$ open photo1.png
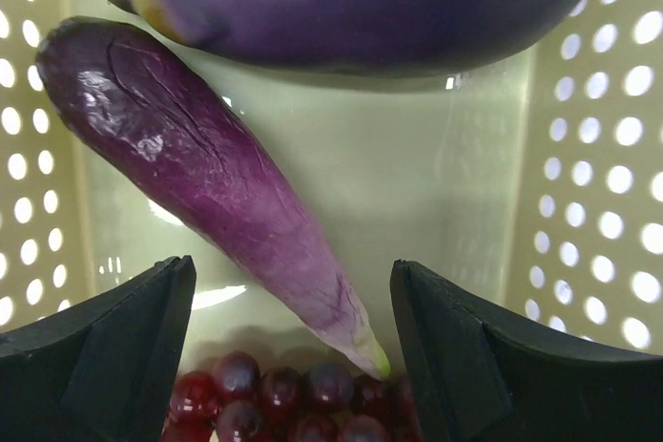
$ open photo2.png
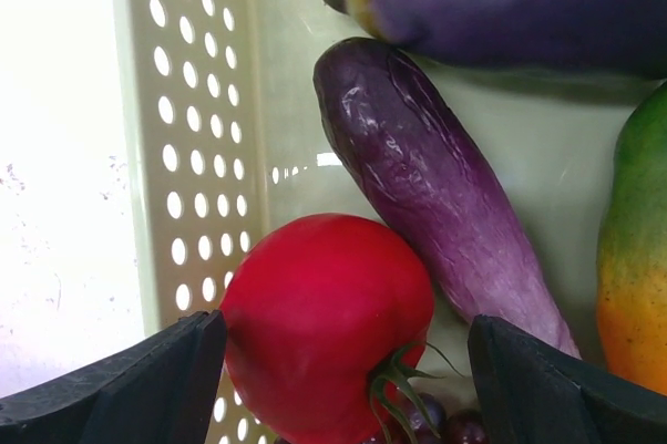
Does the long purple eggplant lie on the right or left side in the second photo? Right.
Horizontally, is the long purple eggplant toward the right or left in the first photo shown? Left.
